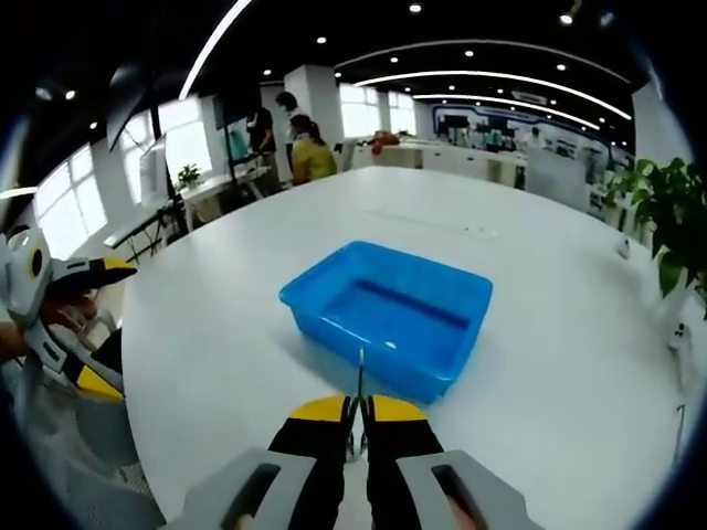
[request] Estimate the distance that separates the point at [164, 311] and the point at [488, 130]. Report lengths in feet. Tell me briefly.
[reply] Looks like 19 feet.
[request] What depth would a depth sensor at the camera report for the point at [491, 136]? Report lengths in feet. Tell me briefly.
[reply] Estimated at 12 feet.
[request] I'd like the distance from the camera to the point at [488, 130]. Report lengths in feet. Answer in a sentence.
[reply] The point at [488, 130] sits about 12 feet away.
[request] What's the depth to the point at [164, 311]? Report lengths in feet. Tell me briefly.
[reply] Maybe 1 foot.
